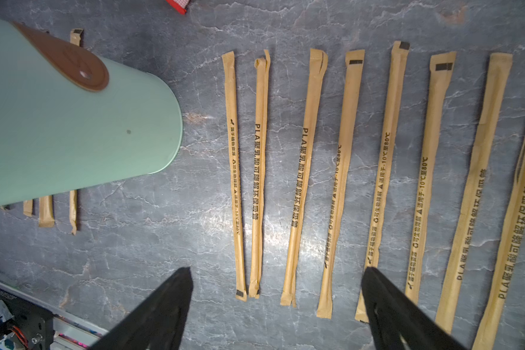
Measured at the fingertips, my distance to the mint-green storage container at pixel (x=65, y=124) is 5.7 in.
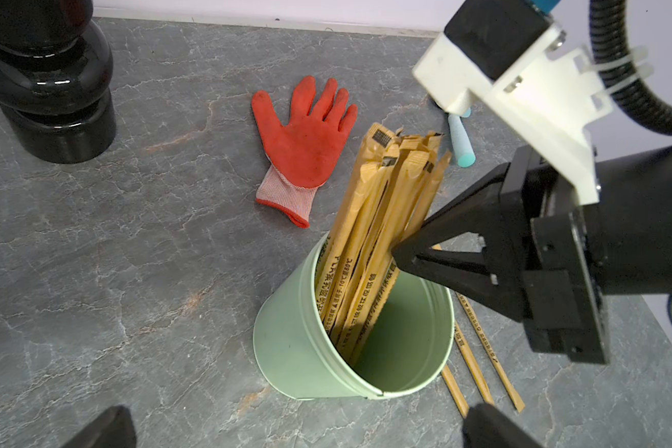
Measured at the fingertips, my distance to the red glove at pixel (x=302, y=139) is 15.1 in.
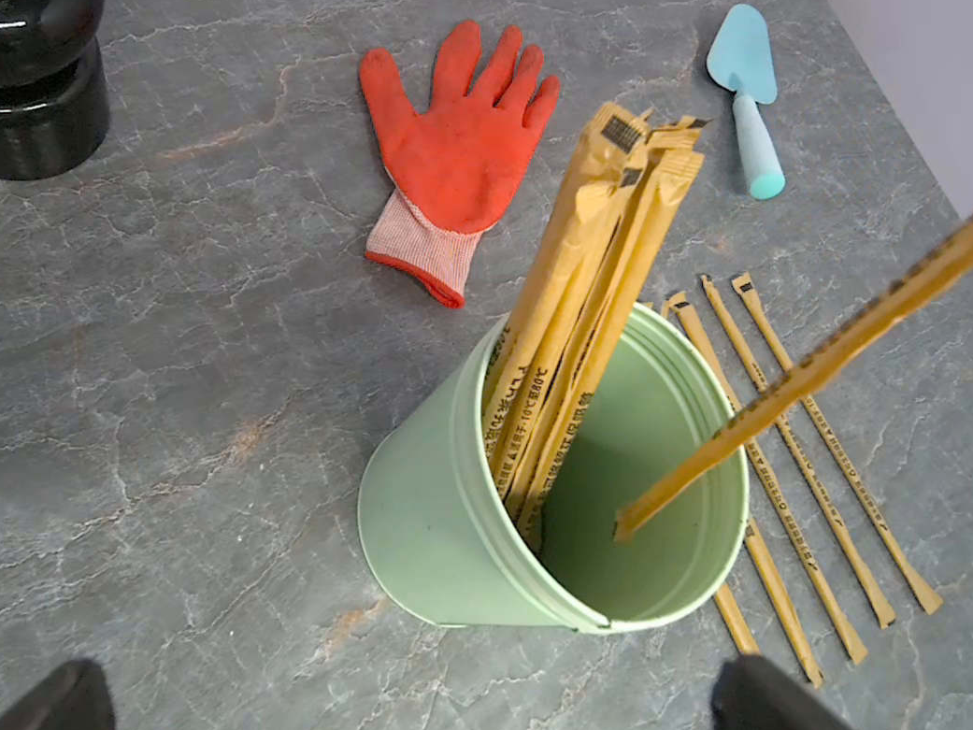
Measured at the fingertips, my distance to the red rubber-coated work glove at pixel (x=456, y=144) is 14.9 in.
